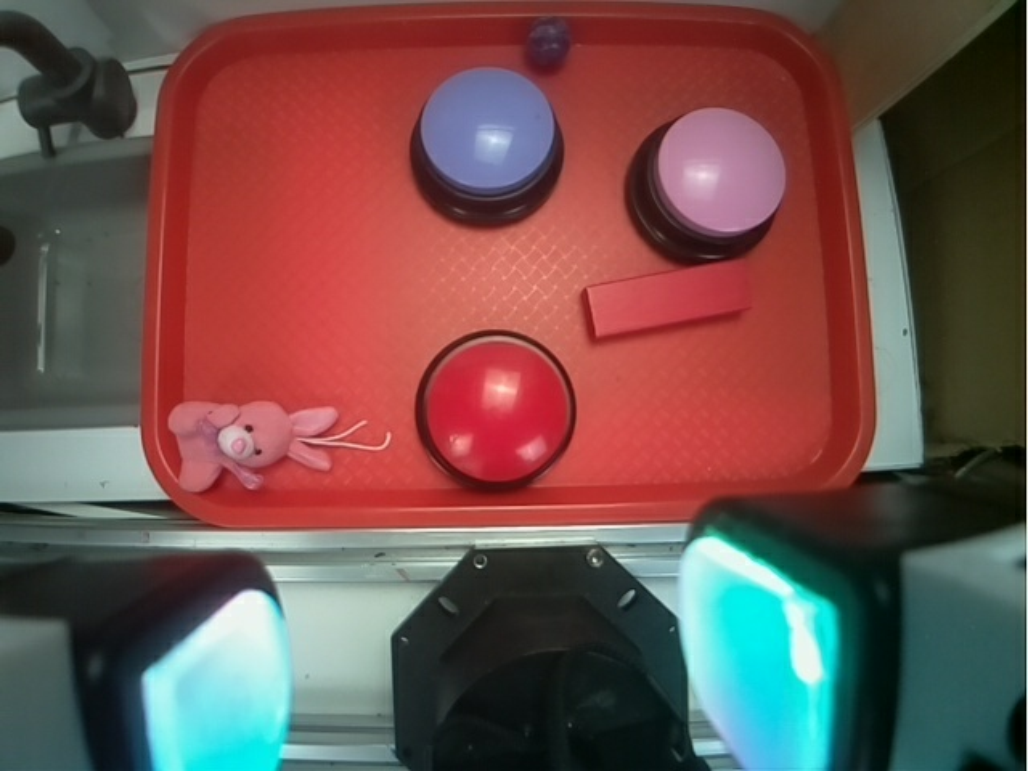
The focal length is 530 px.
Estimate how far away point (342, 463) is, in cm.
29.9
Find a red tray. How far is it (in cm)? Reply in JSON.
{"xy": [289, 243], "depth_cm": 30.7}
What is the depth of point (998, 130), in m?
0.25
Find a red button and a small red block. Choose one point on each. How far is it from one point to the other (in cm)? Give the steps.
Red button: pixel (493, 402), depth ≈ 26.3 cm
Small red block: pixel (669, 301), depth ≈ 29.1 cm
Difference across the image ≈ 11.2 cm
Depth difference = 29.1 − 26.3 = 2.8 cm
Straight-line distance = √(difference across the image² + depth difference²) = √(11.2² + 2.8²) = 11.5 cm
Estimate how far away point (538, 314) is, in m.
0.30
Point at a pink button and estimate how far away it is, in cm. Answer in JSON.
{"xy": [717, 172], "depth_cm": 27.6}
